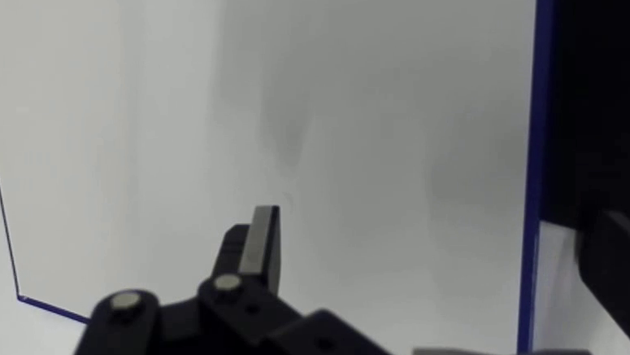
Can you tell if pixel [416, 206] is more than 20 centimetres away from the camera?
Nope

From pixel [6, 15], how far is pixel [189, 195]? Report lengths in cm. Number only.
12.2

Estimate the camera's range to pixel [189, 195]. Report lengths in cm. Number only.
21.7

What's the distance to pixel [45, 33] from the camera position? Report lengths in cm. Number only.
23.7

